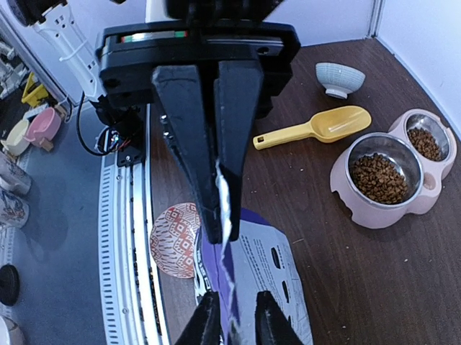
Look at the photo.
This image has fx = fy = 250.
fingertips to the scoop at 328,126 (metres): 0.406
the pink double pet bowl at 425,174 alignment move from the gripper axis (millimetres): 331 to the right / 53 down
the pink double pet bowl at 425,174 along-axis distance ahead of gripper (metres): 0.244
